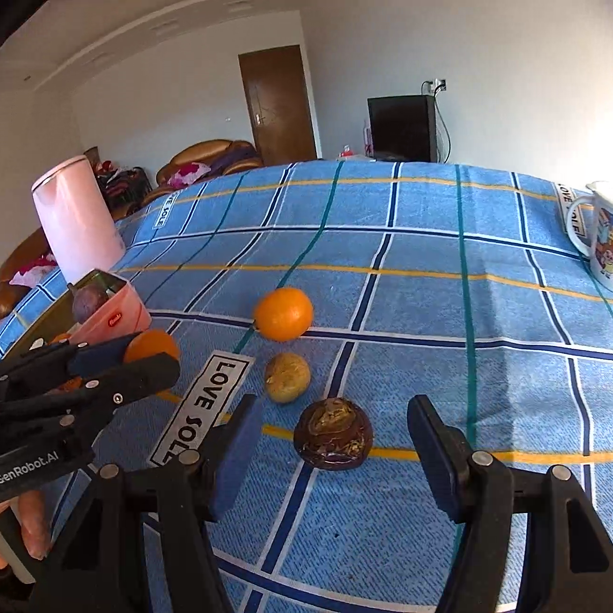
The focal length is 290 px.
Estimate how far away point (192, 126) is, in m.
2.98
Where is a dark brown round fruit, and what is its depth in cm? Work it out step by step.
Position in the image: (333, 435)
Endpoints: (293, 434), (373, 434)
Apparent span = 373 − 293 = 80 px
True span ≈ 3.7 cm
Depth = focal length × true span ÷ apparent span = 290 × 3.7 ÷ 80 = 13.4 cm
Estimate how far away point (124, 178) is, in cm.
273.1
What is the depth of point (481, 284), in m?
0.22
